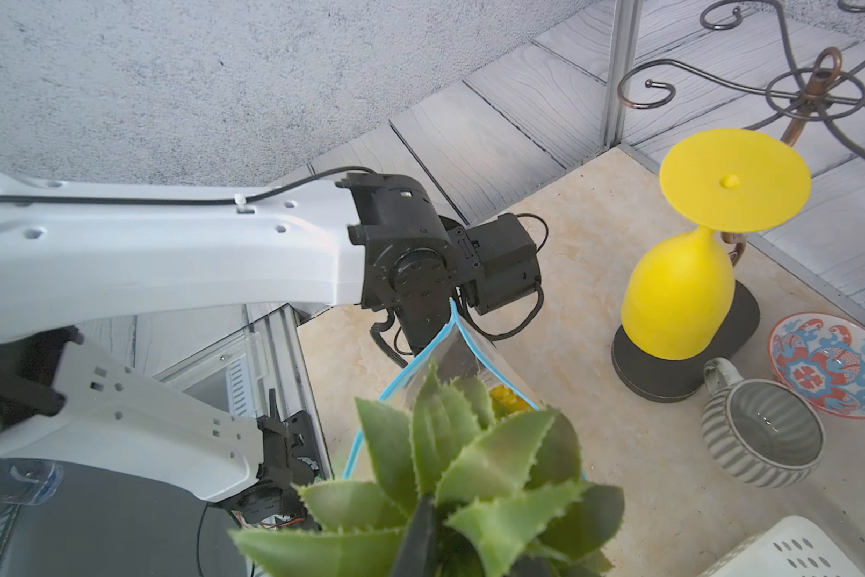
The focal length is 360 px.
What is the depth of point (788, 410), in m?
0.364
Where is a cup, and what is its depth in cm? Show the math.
Position in the image: (763, 433)
Edges: (734, 475), (776, 382)
Size in pixels = √((776 - 734)² + (475 - 382)²) = 102 px
Real size ≈ 10.2 cm
Depth = focal length × real size / size in pixels = 360 × 10.2 / 102 = 36.0 cm
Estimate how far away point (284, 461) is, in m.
0.395
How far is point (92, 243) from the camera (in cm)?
16.8
